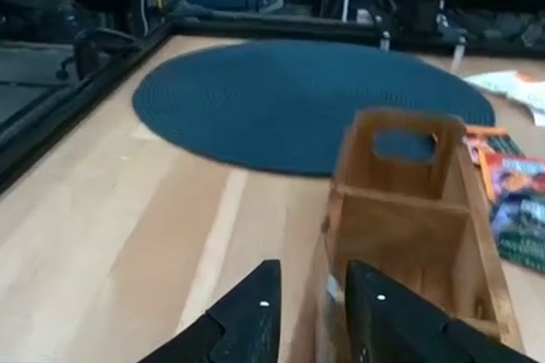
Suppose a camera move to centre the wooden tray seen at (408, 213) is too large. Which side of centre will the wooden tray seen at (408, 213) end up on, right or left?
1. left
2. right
1.
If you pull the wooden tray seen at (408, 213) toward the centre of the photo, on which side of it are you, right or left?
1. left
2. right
1.
